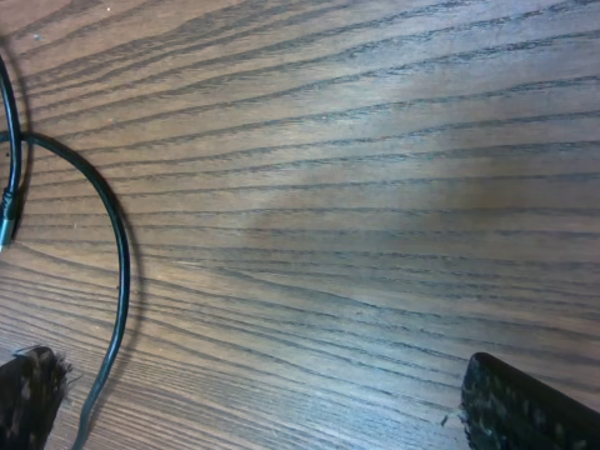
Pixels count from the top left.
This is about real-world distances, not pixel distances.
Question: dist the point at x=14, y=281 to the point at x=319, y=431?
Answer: 19.2cm.

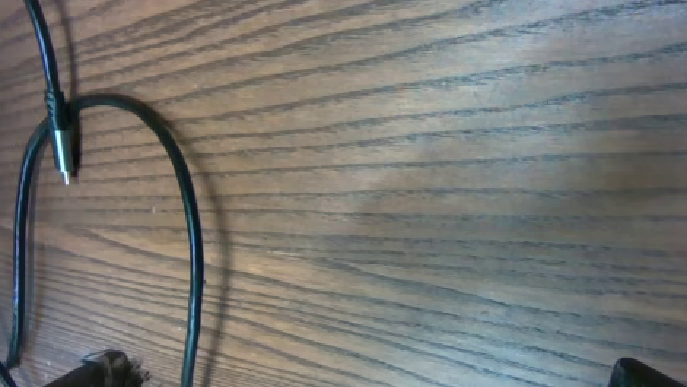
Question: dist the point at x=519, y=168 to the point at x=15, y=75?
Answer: 23.6cm.

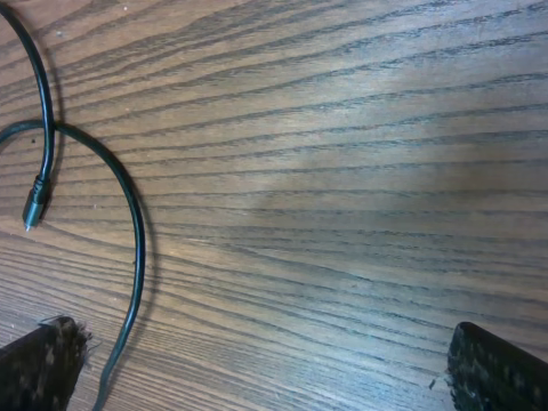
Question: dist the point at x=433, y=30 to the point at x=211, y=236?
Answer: 12.7cm.

